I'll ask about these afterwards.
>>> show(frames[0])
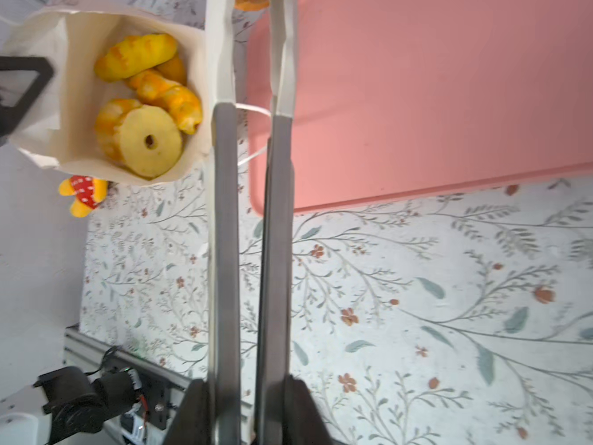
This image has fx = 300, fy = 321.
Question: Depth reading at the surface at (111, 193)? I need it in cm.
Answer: I'd say 59.1 cm.

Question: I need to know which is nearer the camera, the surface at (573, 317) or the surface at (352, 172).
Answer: It's the surface at (573, 317).

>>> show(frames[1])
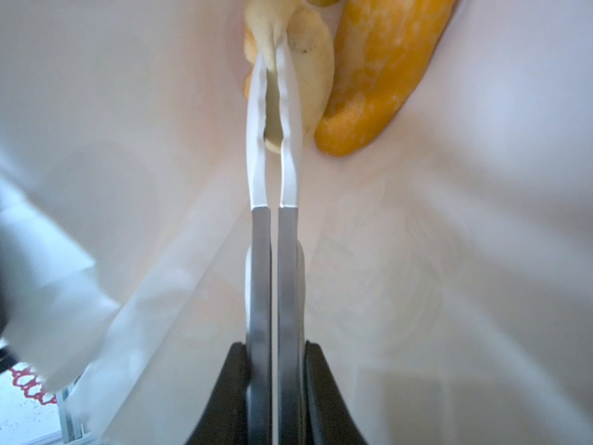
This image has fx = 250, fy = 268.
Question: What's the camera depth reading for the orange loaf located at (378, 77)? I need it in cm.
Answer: The depth is 15.3 cm.

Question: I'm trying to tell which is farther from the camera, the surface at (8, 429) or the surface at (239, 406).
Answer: The surface at (8, 429) is more distant.

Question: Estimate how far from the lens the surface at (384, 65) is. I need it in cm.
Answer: Around 14.9 cm.

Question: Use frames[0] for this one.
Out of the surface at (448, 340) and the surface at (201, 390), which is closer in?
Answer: That would be the surface at (201, 390).

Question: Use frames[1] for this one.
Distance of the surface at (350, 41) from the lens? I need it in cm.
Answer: Roughly 15.0 cm from the viewpoint.

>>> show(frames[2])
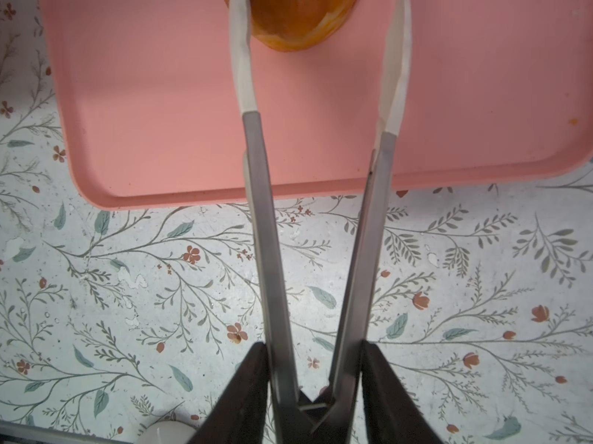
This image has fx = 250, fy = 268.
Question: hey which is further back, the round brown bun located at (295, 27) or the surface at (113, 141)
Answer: That would be the surface at (113, 141).

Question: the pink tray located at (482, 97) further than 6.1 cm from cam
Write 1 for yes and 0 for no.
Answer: 1

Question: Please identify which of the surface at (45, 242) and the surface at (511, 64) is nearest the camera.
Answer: The surface at (511, 64) is nearer.

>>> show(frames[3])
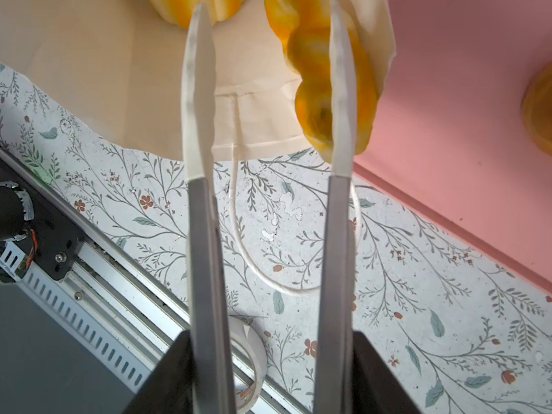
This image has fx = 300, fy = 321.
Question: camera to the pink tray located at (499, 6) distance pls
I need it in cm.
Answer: The pink tray located at (499, 6) sits about 24.3 cm away.

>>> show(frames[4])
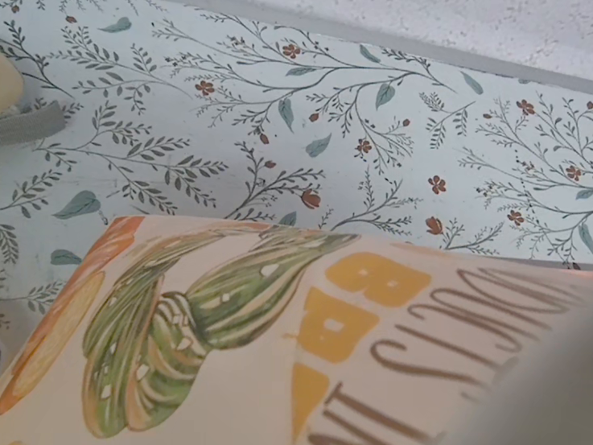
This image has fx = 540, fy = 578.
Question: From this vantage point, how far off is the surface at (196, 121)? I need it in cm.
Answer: It's 44.3 cm away.

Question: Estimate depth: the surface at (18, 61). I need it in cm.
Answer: 43.0 cm, roughly.

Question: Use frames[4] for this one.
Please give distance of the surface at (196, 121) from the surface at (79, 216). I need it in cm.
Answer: It comes to 11.8 cm.

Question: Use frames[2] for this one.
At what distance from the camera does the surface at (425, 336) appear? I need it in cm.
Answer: Roughly 18.5 cm.

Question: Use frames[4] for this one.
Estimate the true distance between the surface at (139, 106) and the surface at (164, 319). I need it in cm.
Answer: Estimated: 32.6 cm.

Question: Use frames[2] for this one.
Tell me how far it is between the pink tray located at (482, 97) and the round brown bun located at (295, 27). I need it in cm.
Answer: Around 12.6 cm, point to point.

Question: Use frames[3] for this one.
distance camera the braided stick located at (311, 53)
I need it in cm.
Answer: That's 14.7 cm.

